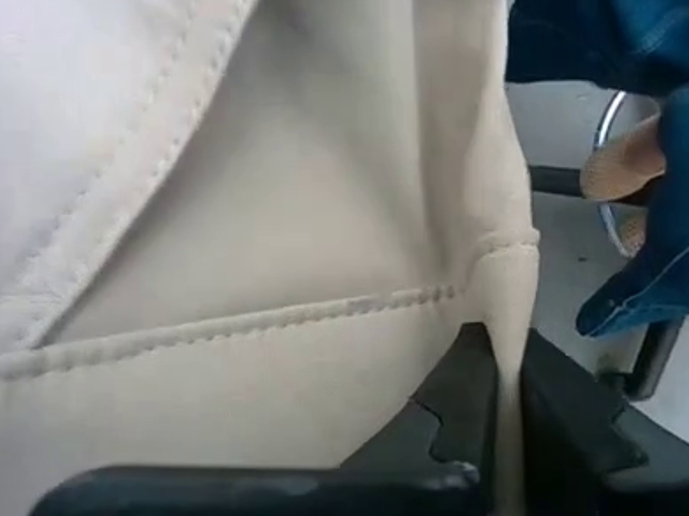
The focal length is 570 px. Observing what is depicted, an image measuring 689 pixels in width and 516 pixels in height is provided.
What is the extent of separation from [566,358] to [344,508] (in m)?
0.060

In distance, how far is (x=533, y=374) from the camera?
0.264 feet

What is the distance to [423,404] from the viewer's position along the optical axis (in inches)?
2.83

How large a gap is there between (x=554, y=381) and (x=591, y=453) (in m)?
0.019

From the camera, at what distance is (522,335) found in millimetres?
90

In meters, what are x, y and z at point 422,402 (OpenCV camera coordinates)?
(0.010, 0.019, 0.073)

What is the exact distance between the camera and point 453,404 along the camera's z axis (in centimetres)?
7.1

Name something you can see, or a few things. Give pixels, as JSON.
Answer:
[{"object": "tan trousers", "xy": [511, 287]}]

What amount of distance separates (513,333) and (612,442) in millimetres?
31

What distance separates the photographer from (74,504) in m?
0.039

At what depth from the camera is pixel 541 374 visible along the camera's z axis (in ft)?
0.261

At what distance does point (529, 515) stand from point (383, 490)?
58 millimetres

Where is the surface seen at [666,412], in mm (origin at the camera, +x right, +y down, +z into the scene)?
(500, 242, 823)

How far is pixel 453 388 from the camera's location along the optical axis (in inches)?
2.99

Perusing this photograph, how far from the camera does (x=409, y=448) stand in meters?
0.062
